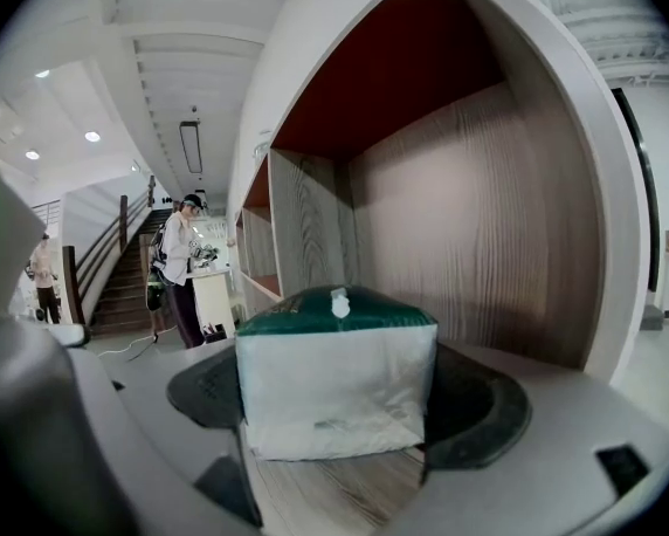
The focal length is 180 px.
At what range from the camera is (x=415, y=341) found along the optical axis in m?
0.069

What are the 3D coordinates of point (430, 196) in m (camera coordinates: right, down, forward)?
(0.102, -0.075, 0.162)

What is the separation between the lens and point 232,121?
161.9cm

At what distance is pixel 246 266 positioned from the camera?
726 mm

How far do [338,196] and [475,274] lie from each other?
204 mm

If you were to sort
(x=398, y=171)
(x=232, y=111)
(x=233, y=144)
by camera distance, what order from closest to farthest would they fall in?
(x=398, y=171)
(x=232, y=111)
(x=233, y=144)

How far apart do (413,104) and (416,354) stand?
0.212m

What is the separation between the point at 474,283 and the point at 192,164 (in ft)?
10.344

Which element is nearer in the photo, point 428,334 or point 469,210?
point 428,334

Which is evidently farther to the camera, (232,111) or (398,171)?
(232,111)

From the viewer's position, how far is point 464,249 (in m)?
0.145

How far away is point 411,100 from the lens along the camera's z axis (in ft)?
0.393

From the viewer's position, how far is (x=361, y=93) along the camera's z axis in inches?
4.55

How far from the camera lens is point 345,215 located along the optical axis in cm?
25.9

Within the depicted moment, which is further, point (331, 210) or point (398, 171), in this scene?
point (331, 210)

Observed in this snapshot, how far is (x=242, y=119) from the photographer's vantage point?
1272 millimetres

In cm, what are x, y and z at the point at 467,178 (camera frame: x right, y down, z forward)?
(12.3, -8.1, 12.8)

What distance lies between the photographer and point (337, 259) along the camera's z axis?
0.832 feet

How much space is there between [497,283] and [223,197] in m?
5.127

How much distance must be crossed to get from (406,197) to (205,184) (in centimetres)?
456.6

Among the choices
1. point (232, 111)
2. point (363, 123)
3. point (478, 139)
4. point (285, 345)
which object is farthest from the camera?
point (232, 111)

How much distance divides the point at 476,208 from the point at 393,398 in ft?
0.532

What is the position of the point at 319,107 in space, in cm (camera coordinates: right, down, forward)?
(-1.5, -15.5, 13.2)
